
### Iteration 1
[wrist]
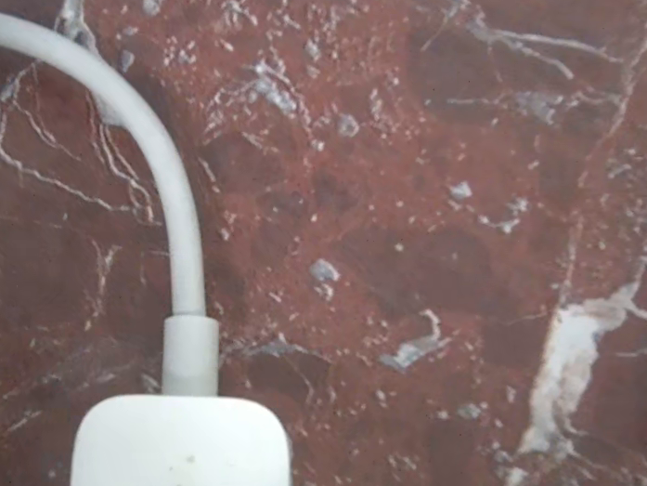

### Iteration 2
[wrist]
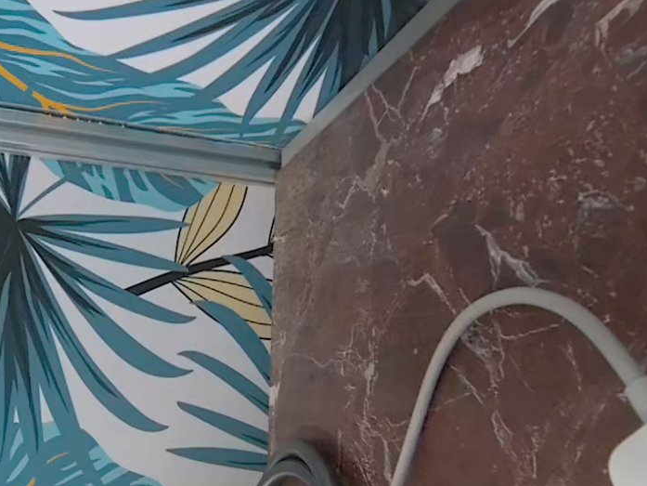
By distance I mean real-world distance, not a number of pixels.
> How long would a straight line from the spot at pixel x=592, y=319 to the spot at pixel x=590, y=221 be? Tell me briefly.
About 4.7 centimeters apart.
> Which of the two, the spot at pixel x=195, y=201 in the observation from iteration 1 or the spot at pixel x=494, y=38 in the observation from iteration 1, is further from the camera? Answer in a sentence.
The spot at pixel x=494, y=38 in the observation from iteration 1, it's more distant.
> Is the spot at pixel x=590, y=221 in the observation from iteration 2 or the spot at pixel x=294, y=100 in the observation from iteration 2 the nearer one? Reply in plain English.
Should be the spot at pixel x=590, y=221 in the observation from iteration 2.
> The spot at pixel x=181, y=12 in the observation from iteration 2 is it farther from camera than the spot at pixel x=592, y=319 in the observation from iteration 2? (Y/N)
Y
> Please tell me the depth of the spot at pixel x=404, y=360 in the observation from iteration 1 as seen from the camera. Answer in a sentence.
The spot at pixel x=404, y=360 in the observation from iteration 1 sits about 14.5 centimeters away.
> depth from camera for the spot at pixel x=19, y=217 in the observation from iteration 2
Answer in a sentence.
It's roughly 60.1 centimeters from the lens.
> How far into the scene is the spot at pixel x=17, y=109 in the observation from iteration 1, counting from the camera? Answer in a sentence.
The camera is 15.9 centimeters from the spot at pixel x=17, y=109 in the observation from iteration 1.
